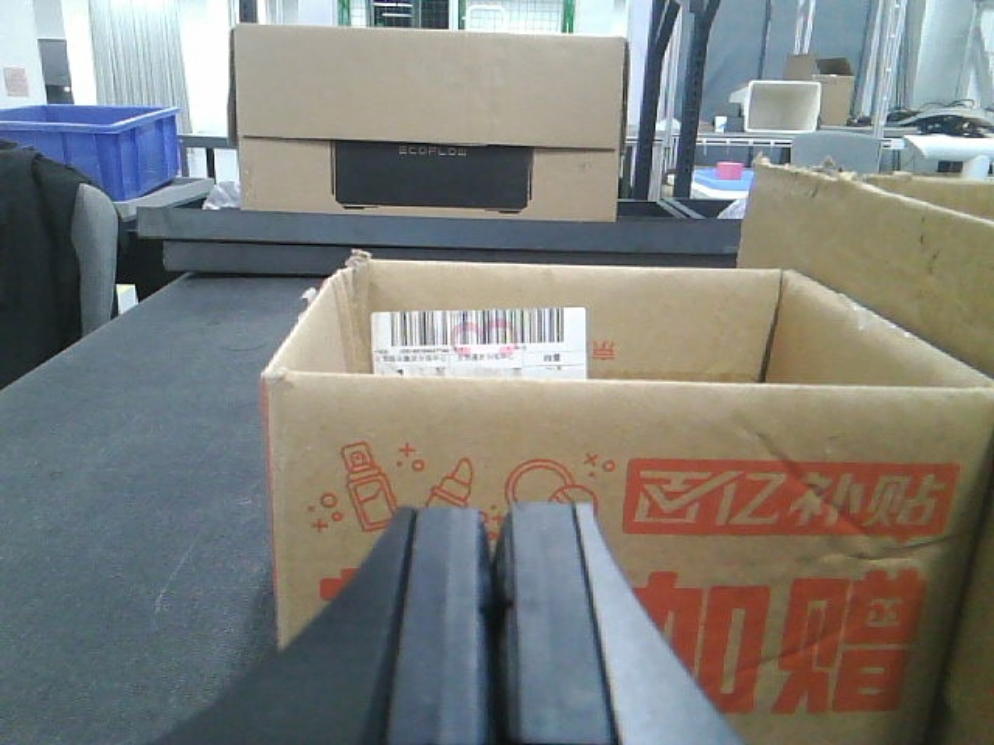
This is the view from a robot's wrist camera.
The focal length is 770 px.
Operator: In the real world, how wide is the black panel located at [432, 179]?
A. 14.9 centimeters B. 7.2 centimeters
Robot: B
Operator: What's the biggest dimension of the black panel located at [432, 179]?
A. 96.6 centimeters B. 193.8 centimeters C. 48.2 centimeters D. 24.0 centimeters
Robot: D
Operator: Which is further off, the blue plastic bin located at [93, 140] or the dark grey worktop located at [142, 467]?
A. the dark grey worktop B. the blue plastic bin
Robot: B
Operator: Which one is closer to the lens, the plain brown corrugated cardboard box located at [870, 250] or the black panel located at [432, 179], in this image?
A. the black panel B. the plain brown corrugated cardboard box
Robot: B
